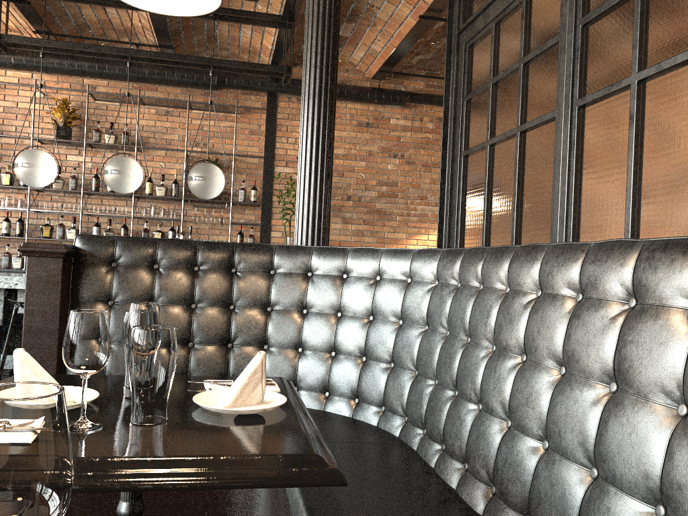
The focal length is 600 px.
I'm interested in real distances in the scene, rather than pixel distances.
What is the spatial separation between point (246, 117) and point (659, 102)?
20.8ft

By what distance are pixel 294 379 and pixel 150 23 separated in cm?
496

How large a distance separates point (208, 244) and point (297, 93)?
4.71m

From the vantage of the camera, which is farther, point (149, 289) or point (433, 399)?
point (149, 289)

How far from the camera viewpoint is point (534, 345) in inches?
58.3

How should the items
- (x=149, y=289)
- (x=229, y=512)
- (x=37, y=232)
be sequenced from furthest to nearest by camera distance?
(x=37, y=232) → (x=149, y=289) → (x=229, y=512)

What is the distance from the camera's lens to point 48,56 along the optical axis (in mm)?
6481

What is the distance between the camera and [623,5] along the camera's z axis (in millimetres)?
1998

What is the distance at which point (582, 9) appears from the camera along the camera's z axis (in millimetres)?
2209

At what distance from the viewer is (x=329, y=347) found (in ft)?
8.58

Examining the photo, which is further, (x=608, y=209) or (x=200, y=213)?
(x=200, y=213)

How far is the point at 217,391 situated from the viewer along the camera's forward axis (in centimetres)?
157

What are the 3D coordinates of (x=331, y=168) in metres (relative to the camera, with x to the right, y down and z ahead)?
(-0.07, -0.50, 3.37)

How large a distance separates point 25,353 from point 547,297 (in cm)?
126

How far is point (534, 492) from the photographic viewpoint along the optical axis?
1.33m

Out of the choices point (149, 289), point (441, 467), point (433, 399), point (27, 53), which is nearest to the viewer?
point (441, 467)

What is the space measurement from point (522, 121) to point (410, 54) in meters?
4.54

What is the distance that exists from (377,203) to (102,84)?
12.0 feet

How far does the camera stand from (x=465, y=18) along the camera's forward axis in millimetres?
3340

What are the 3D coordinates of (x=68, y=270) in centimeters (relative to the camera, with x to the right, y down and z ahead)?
(-121, 5, 261)

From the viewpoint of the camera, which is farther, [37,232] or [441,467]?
[37,232]

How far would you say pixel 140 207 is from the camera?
7328 millimetres

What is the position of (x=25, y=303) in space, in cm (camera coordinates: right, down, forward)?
(-133, 19, 249)
